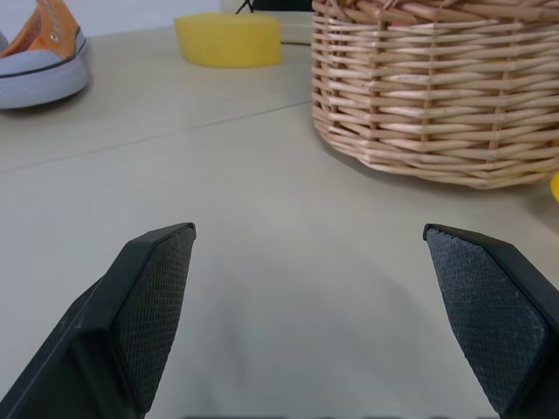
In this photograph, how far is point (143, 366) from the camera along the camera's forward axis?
2.67 inches

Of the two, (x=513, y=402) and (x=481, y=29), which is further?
(x=481, y=29)

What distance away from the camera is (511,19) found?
0.498ft

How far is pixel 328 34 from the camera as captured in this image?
0.20 m

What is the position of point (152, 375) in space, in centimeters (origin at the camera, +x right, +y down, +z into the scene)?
(-2.7, 3.5, 7.2)

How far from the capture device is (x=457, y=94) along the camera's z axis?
0.17 m

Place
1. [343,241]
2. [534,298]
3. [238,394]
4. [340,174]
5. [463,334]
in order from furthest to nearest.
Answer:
[340,174] > [343,241] > [238,394] > [463,334] > [534,298]

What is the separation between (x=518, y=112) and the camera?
0.17 metres

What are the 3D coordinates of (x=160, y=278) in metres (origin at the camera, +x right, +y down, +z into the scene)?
(-0.026, 0.015, 0.076)

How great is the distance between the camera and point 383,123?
201 millimetres

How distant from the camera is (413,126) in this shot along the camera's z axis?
19.0cm

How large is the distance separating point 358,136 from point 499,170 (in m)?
0.08

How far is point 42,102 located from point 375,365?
357mm

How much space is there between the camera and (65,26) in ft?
1.32

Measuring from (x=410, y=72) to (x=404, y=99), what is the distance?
14mm

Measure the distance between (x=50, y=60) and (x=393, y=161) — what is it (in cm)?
33.1

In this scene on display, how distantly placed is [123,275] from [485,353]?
0.253 ft

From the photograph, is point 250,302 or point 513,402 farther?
point 250,302

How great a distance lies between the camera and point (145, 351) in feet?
0.23

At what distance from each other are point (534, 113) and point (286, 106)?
19.8 cm

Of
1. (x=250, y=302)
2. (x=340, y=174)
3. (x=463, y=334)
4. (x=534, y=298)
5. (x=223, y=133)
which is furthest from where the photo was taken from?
(x=223, y=133)

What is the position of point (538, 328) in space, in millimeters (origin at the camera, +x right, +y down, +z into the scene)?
(44, 20, 59)
